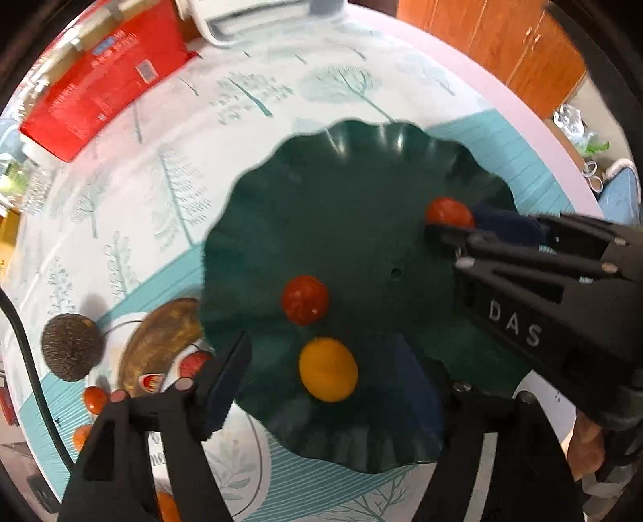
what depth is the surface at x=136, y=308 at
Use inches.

Estimated at 6.4in.

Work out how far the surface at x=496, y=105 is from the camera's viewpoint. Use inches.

It's roughly 8.2in from the lens.

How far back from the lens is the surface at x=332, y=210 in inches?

Depth: 6.4in.

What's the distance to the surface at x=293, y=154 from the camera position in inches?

6.3in.

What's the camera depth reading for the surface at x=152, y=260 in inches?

6.7in.

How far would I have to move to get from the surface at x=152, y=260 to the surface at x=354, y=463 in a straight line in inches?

Roughly 8.2in in a straight line.

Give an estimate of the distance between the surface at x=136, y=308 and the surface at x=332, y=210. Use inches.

roughly 6.9in

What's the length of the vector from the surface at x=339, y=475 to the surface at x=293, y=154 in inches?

The distance is about 9.1in.

